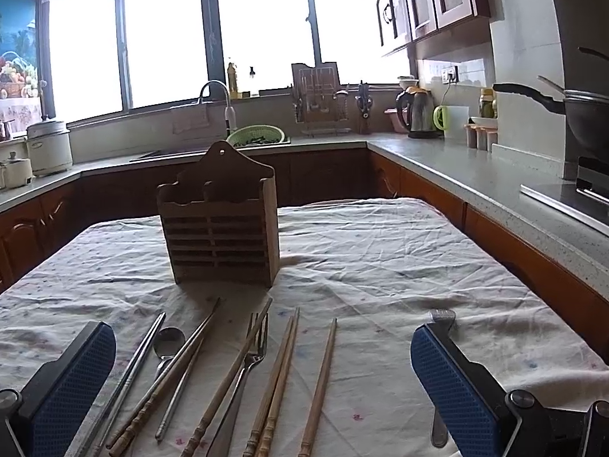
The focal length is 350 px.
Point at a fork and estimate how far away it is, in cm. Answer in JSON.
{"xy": [218, 452], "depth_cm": 21.3}
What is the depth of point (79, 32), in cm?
211.4
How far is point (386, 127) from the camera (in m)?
1.909
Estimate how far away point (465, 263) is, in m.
0.433
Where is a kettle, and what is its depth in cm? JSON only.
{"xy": [415, 98], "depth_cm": 149.1}
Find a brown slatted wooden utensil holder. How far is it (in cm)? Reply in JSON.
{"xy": [218, 214], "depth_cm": 44.0}
